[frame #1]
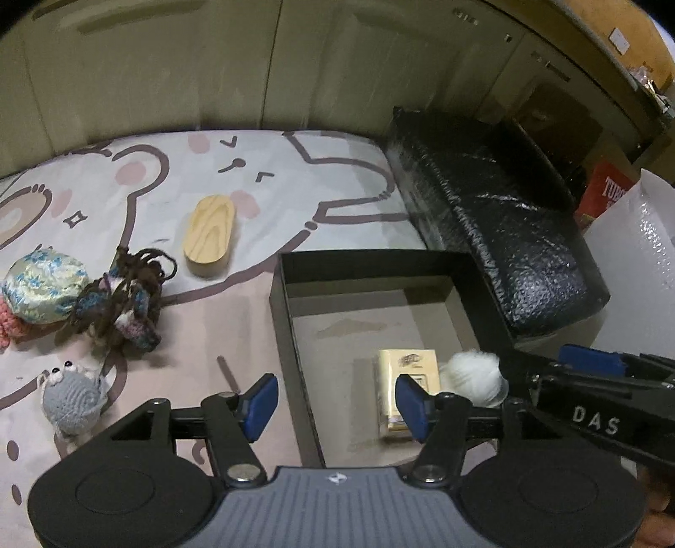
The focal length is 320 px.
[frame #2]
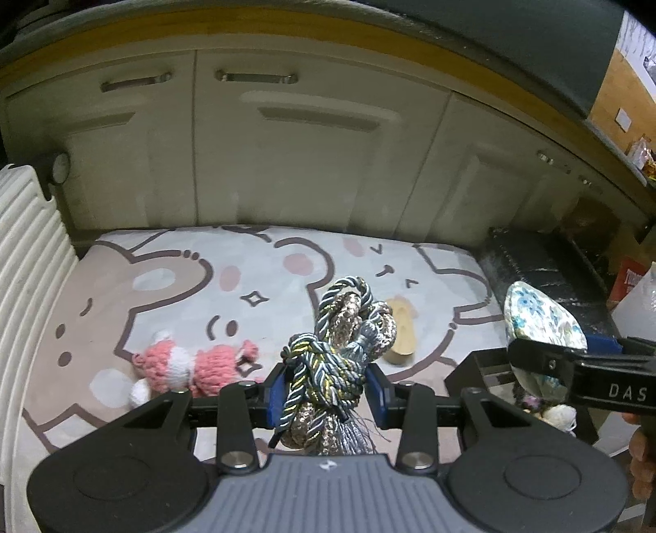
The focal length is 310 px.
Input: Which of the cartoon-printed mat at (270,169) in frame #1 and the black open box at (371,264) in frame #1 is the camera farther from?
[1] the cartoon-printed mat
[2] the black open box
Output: [1] the cartoon-printed mat
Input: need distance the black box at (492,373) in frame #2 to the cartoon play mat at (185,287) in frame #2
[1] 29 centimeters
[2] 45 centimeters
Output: [2] 45 centimeters
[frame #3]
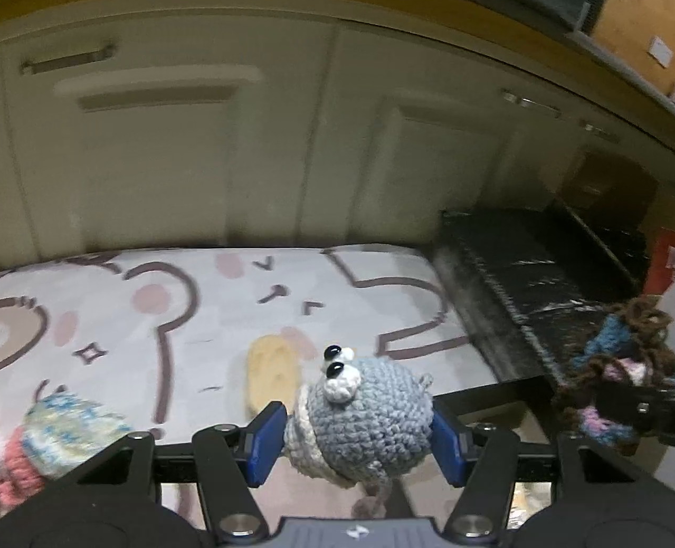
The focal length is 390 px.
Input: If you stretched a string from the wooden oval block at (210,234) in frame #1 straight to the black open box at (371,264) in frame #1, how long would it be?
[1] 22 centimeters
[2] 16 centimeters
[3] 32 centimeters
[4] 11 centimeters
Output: [2] 16 centimeters
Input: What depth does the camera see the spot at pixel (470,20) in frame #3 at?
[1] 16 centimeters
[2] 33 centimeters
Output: [2] 33 centimeters
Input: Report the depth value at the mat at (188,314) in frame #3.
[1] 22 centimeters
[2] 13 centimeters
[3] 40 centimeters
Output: [3] 40 centimeters
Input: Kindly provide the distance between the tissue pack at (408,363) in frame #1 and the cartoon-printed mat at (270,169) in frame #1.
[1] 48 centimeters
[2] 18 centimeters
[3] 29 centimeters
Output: [3] 29 centimeters
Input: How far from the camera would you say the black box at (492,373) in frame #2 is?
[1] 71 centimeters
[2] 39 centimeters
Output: [2] 39 centimeters
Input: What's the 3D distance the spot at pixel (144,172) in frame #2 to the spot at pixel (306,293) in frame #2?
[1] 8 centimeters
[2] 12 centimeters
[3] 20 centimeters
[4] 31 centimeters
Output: [4] 31 centimeters
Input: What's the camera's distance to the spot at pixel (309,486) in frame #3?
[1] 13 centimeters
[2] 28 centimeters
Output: [2] 28 centimeters
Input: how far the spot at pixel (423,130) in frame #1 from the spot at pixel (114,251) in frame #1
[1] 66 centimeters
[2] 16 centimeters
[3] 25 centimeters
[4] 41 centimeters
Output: [4] 41 centimeters
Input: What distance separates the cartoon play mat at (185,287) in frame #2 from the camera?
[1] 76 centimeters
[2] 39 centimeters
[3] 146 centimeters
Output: [2] 39 centimeters
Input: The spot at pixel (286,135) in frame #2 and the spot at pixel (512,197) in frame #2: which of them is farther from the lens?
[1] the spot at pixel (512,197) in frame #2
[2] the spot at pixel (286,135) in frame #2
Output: [1] the spot at pixel (512,197) in frame #2
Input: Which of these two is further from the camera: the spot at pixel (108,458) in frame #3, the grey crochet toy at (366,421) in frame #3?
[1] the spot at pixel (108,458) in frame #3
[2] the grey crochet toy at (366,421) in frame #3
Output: [2] the grey crochet toy at (366,421) in frame #3
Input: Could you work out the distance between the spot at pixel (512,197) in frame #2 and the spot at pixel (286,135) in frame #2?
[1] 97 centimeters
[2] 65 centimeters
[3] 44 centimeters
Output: [3] 44 centimeters
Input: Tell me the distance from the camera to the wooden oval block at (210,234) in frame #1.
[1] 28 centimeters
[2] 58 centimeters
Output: [1] 28 centimeters
